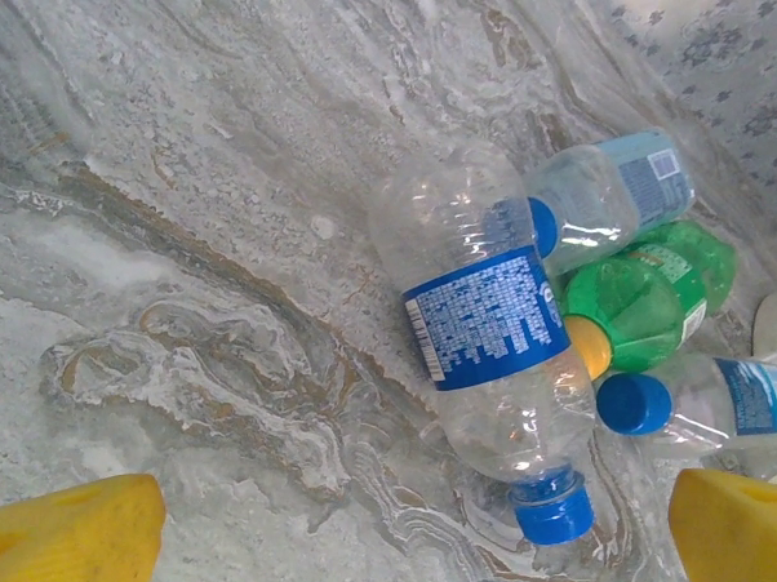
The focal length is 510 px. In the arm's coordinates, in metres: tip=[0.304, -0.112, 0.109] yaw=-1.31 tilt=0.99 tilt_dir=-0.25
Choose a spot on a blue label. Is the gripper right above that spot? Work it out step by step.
Blue label: at (487, 323)
Going straight down, the gripper lands at: (244, 502)
Offset right in the image ≈ 0.063 m
Offset up in the image ≈ 0.060 m
Image right, in the arm's axes = (cos(yaw), sin(yaw)) = (cos(-1.31), sin(-1.31)) = (0.258, -0.966)
Image up, in the arm's axes = (-sin(yaw), cos(yaw)) = (0.966, 0.258)
Move = offset right × image right + offset up × image up = 0.063 × (0.258, -0.966) + 0.060 × (0.966, 0.258) = (0.074, -0.045) m
New position = tip + move = (0.304, -0.112) + (0.074, -0.045) = (0.378, -0.157) m
Distance to move = √(0.074² + (-0.045)²) = 0.087 m
Lined up (within 0.02 m)? 0.087 ≥ 0.02, so no
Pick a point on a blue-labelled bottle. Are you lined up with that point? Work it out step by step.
Blue-labelled bottle: at (516, 403)
Going straight down, the gripper lands at: (244, 502)
Offset right in the image ≈ 0.076 m
Offset up in the image ≈ 0.033 m
Image right, in the arm's axes = (cos(yaw), sin(yaw)) = (cos(-1.31), sin(-1.31)) = (0.258, -0.966)
Image up, in the arm's axes = (-sin(yaw), cos(yaw)) = (0.966, 0.258)
Move = offset right × image right + offset up × image up = 0.076 × (0.258, -0.966) + 0.033 × (0.966, 0.258) = (0.051, -0.065) m
New position = tip + move = (0.304, -0.112) + (0.051, -0.065) = (0.355, -0.177) m
Distance to move = √(0.051² + (-0.065)²) = 0.083 m
Lined up (within 0.02 m)? 0.083 ≥ 0.02, so no
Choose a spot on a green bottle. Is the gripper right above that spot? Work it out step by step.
Green bottle: at (634, 303)
Going straight down, the gripper lands at: (244, 502)
Offset right in the image ≈ 0.157 m
Offset up in the image ≈ 0.088 m
Image right, in the arm's axes = (cos(yaw), sin(yaw)) = (cos(-1.31), sin(-1.31)) = (0.258, -0.966)
Image up, in the arm's axes = (-sin(yaw), cos(yaw)) = (0.966, 0.258)
Move = offset right × image right + offset up × image up = 0.157 × (0.258, -0.966) + 0.088 × (0.966, 0.258) = (0.126, -0.129) m
New position = tip + move = (0.304, -0.112) + (0.126, -0.129) = (0.430, -0.241) m
Distance to move = √(0.126² + (-0.129)²) = 0.180 m
Lined up (within 0.02 m)? 0.180 ≥ 0.02, so no
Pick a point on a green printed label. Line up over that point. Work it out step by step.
Green printed label: at (686, 278)
Going straight down, the gripper lands at: (244, 502)
Offset right in the image ≈ 0.187 m
Offset up in the image ≈ 0.104 m
Image right, in the arm's axes = (cos(yaw), sin(yaw)) = (cos(-1.31), sin(-1.31)) = (0.258, -0.966)
Image up, in the arm's axes = (-sin(yaw), cos(yaw)) = (0.966, 0.258)
Move = offset right × image right + offset up × image up = 0.187 × (0.258, -0.966) + 0.104 × (0.966, 0.258) = (0.149, -0.154) m
New position = tip + move = (0.304, -0.112) + (0.149, -0.154) = (0.453, -0.266) m
Distance to move = √(0.149² + (-0.154)²) = 0.214 m
Lined up already (within 0.02 m)? 0.214 ≥ 0.02, so no
